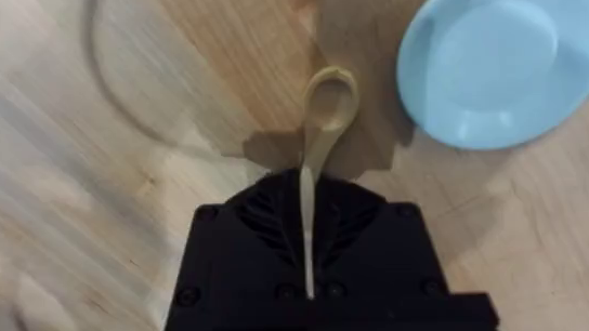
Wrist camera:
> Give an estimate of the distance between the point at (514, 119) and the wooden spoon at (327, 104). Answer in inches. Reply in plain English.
About 3 inches, straight-line.
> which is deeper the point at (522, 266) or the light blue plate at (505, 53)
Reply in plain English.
the point at (522, 266)
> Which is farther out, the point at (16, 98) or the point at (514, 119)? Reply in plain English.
The point at (16, 98) is more distant.
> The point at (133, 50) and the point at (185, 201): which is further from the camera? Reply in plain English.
The point at (185, 201) is the farther one.
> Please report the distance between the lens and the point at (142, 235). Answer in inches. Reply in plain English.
That's 10 inches.
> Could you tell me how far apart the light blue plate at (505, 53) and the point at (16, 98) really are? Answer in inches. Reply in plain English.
It's about 9 inches.
